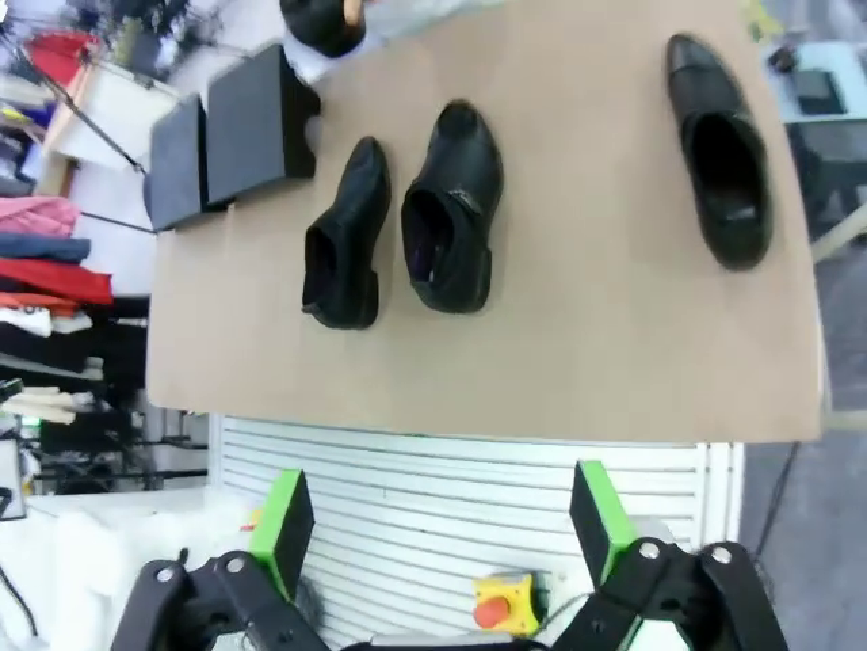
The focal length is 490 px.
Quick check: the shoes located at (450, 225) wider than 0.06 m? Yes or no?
yes
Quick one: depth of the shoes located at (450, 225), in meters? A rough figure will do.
0.51
